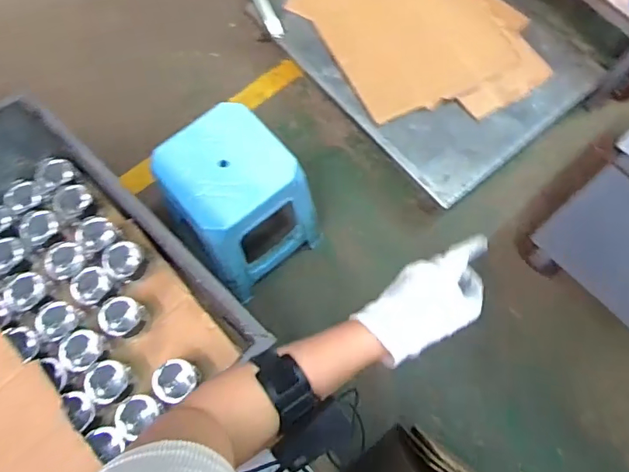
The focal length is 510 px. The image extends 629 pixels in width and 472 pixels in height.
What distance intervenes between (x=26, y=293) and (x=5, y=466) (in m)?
0.335

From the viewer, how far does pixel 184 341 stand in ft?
3.588

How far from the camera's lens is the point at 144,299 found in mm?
1102

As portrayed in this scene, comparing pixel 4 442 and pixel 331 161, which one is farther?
pixel 331 161

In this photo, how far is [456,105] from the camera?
1.630 metres

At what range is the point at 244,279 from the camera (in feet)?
4.539

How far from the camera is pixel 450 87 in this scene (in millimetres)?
1666

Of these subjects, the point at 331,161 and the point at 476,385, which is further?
the point at 331,161

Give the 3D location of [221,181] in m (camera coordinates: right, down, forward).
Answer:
(-0.219, -0.129, 1.189)

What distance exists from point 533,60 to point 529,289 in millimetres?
736

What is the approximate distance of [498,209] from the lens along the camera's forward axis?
1.641 metres

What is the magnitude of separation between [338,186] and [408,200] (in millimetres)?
241

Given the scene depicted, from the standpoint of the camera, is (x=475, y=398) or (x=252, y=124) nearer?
(x=252, y=124)

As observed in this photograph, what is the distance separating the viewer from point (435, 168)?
4.888ft

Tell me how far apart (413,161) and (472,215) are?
31.6 cm

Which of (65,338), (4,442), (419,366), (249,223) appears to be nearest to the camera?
(4,442)

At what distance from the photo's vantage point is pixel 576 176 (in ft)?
5.784

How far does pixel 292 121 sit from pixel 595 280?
3.418 ft

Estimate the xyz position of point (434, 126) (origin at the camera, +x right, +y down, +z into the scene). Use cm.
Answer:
(37.2, -34.0, 156.4)

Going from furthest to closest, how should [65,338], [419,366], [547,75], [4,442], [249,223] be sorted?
[547,75]
[419,366]
[249,223]
[65,338]
[4,442]

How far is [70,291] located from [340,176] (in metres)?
0.928

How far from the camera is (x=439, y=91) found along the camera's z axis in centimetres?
166.5

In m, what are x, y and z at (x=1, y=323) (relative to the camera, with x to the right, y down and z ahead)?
(-0.640, 0.178, 1.031)
